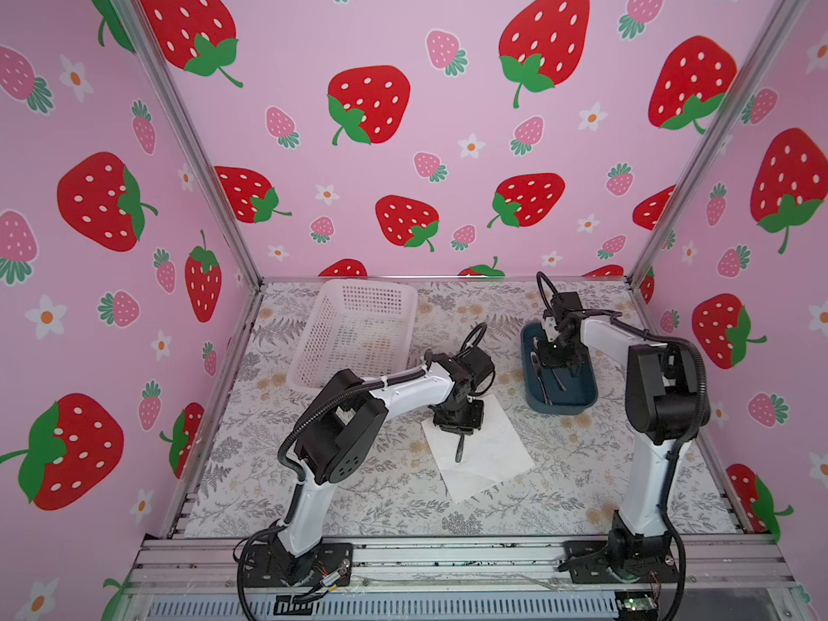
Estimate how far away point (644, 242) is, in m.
1.184
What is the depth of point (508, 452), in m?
0.896
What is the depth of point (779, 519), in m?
0.771
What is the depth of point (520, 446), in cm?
90.5
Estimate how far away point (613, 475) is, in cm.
86.5
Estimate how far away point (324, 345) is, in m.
1.053
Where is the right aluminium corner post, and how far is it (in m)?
(690, 202), 1.036 m
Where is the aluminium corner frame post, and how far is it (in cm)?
(251, 251), 119.4 cm
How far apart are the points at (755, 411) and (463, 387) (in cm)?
62.7
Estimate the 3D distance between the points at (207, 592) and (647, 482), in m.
0.786
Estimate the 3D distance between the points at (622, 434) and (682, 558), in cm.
29.4
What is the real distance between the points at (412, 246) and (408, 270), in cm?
10.2
